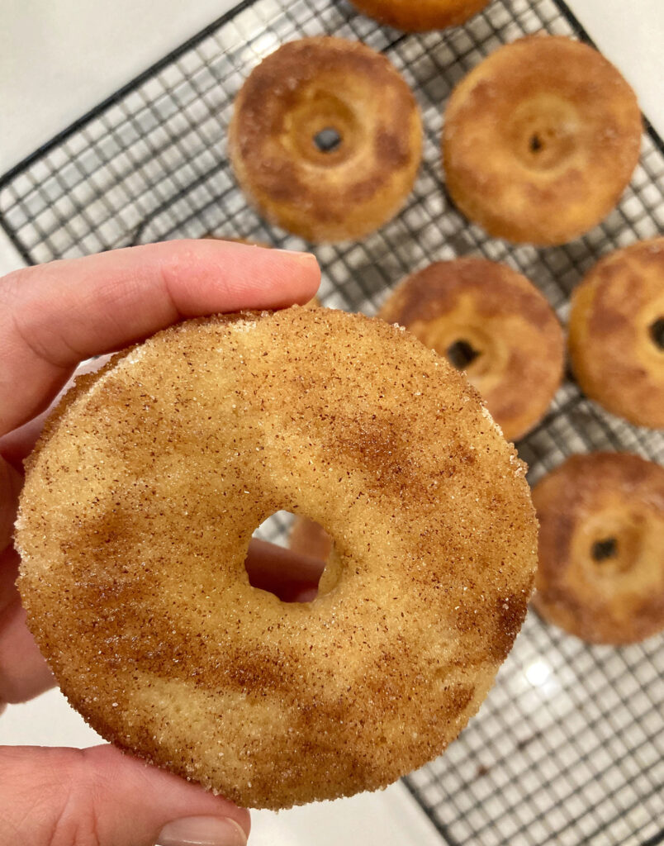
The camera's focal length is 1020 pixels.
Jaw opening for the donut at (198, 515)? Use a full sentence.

For the donut at (198, 515), the width is 3.1 inches.

